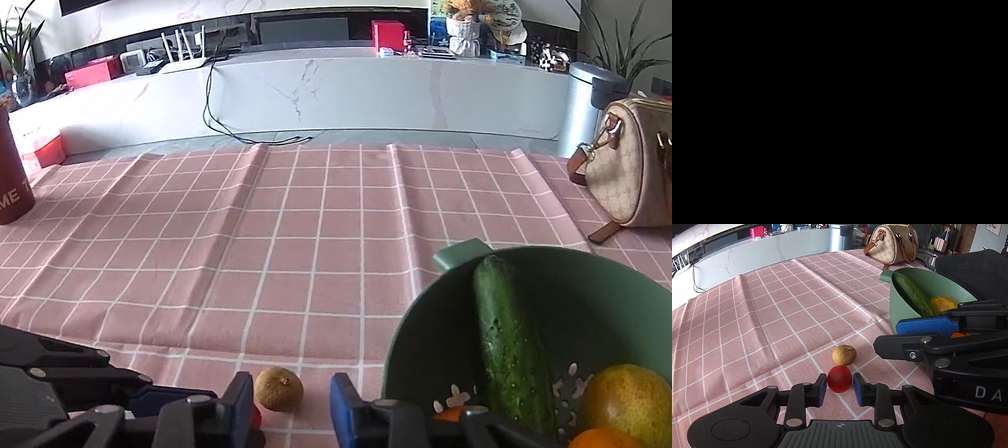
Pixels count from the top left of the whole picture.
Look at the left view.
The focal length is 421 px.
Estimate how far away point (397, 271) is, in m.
0.32
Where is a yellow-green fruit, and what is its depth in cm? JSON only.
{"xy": [632, 407], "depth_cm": 14.1}
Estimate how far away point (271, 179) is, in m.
0.45
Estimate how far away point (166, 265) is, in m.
0.35
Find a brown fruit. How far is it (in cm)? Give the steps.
Position in the image: (278, 388)
Endpoints: (279, 366), (279, 412)
Apparent size = 412 - 366 = 46 px
True size ≈ 2.5 cm
Depth = focal length · true size / apparent size = 421 · 2.5 / 46 = 22.9 cm
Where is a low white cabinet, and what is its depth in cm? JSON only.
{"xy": [356, 85], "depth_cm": 146.7}
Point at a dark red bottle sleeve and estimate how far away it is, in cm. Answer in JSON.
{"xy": [1, 164], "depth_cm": 41.5}
